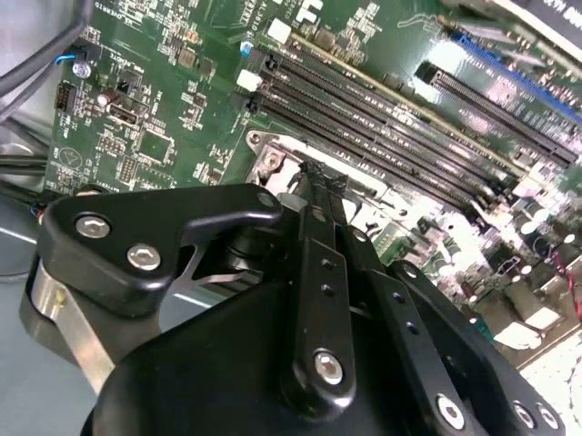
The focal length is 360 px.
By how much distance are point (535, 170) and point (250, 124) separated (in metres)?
0.153

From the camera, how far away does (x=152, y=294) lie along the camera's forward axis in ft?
0.227

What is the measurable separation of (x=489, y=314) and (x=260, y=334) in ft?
0.706

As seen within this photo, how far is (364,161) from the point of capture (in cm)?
18.9

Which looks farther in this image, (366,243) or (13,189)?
(13,189)

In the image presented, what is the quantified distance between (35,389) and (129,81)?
0.486ft

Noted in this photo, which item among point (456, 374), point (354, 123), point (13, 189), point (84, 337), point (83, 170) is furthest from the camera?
point (13, 189)

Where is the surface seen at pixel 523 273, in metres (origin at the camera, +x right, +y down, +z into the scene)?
(0.151, 0.037, 0.231)

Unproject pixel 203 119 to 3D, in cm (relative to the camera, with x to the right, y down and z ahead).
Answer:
(-4.4, -4.9, 18.2)

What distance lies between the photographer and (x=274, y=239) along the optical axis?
10.9 cm

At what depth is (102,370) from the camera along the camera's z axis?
6.4cm

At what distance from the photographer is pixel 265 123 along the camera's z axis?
0.182 m

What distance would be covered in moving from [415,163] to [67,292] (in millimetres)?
167

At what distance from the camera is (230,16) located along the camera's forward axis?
157 mm

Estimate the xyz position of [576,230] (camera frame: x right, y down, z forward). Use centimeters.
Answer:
(17.0, 0.8, 21.1)

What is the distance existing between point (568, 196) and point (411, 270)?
14.5 centimetres

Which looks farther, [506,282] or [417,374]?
[506,282]

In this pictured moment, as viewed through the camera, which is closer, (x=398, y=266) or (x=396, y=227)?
(x=398, y=266)

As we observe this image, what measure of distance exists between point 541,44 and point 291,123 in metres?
0.105

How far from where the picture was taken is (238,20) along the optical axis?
0.158 meters

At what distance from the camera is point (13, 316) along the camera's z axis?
0.180m

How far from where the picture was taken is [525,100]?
17.2 cm

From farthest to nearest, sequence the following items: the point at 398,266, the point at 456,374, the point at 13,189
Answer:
the point at 13,189
the point at 398,266
the point at 456,374
